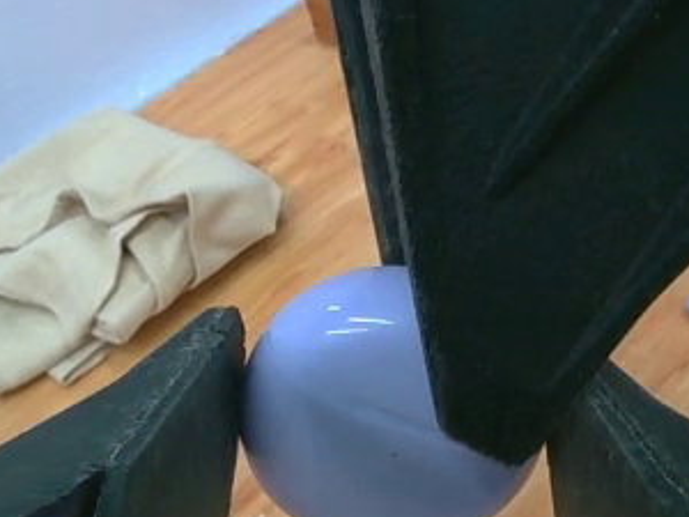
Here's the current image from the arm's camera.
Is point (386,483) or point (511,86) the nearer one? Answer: point (511,86)
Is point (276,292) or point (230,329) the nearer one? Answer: point (230,329)
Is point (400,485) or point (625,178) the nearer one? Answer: point (625,178)
